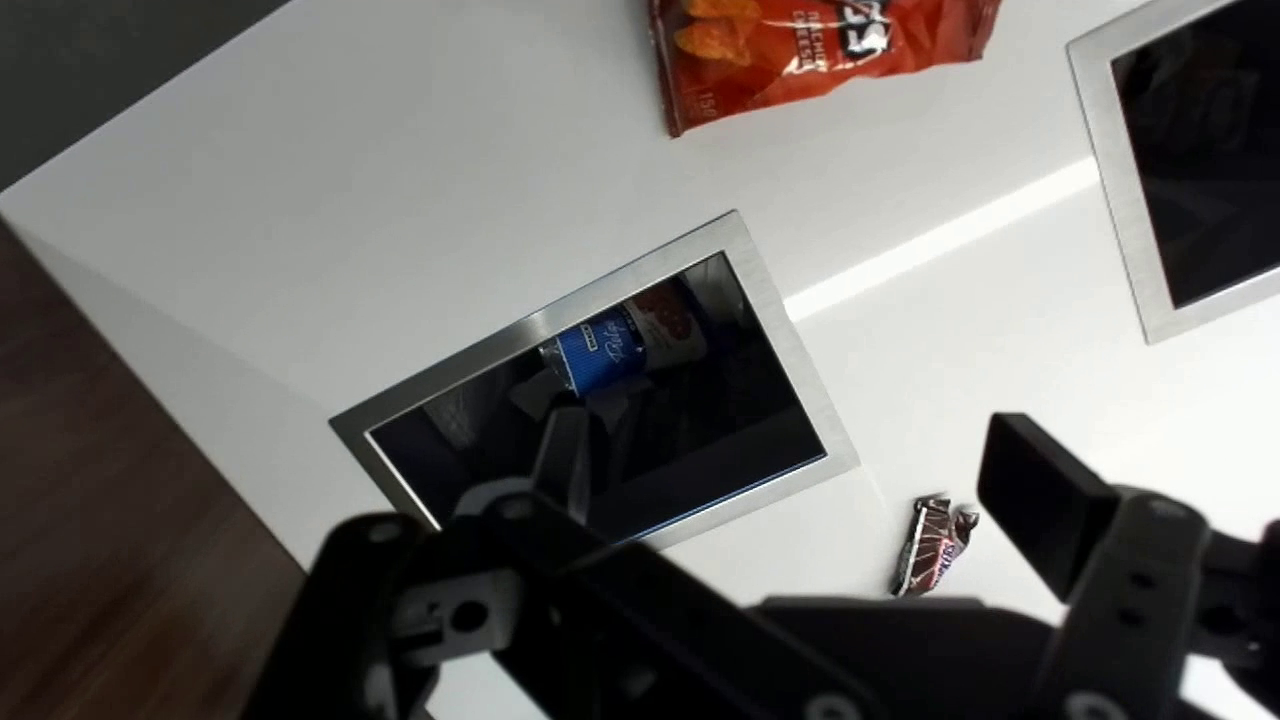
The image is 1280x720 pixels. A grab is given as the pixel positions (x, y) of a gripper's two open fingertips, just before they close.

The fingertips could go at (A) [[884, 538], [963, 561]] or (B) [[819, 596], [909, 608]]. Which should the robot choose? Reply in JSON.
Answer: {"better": "A", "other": "misses"}

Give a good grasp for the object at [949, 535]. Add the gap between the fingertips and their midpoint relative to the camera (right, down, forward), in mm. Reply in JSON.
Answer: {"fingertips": [[887, 543], [967, 556]], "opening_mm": 57, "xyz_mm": [192, 127, 498]}

